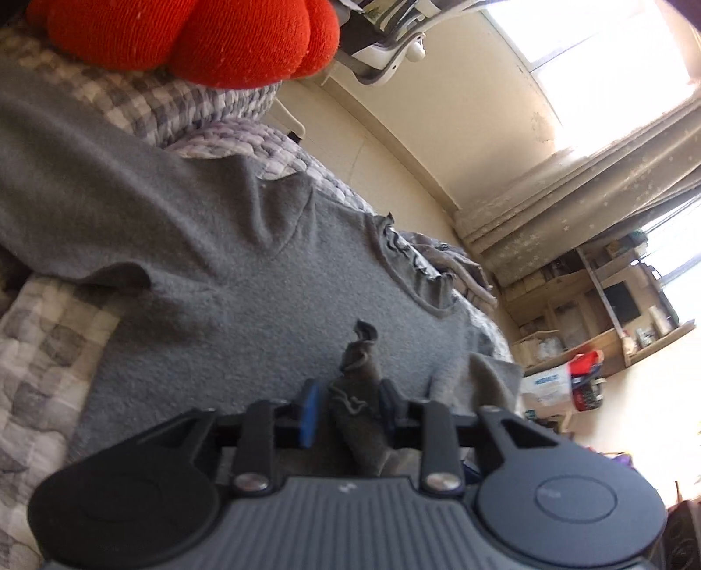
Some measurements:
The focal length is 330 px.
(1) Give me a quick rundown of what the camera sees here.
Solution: A grey long-sleeved top is spread out on a quilted bed, with part of it bunched up near the black gripper. A red knitted cushion sits at the top left. Behind the bed are a tiled floor, a curtain by a bright window and some cluttered wooden shelving.
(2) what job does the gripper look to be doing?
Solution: Folding a grey top
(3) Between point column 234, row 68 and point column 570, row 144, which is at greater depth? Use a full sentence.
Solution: In terms of distance to the camera, between point column 234, row 68 and point column 570, row 144 the larger belongs to point column 570, row 144.
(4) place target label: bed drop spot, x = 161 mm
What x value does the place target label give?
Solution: The label gives x as 161 mm.
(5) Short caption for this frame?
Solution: Gripper over a grey top on a bed
